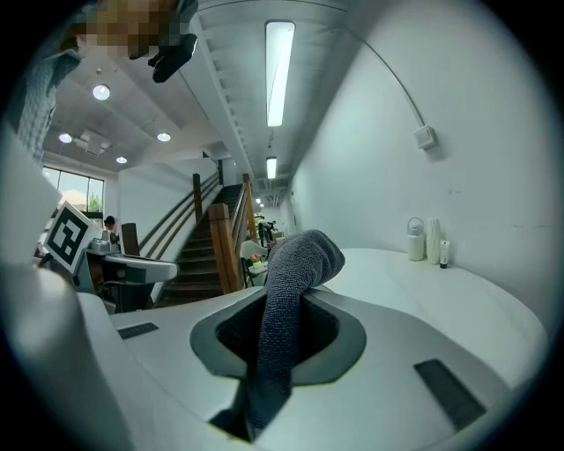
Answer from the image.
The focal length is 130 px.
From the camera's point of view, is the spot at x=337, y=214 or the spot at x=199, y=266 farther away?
The spot at x=199, y=266
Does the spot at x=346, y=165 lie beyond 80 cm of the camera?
Yep
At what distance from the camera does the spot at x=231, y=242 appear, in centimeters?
Around 125 cm
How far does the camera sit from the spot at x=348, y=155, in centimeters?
Around 103 cm
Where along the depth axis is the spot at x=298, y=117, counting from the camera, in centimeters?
Around 172 cm
